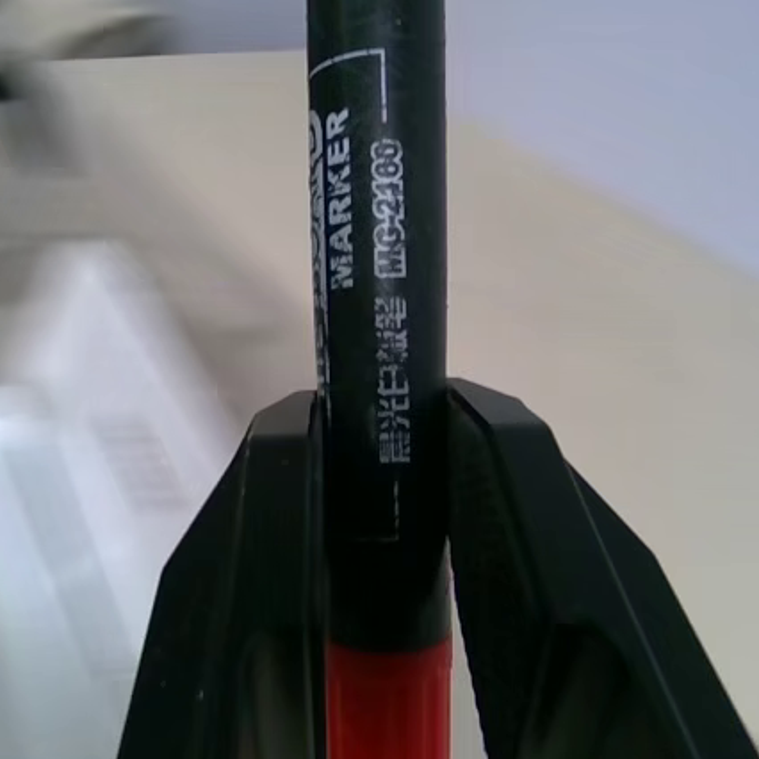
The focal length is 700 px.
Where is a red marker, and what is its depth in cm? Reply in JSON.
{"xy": [376, 68], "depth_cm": 7.9}
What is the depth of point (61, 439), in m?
0.354
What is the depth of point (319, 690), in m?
0.064
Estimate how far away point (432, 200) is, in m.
0.082
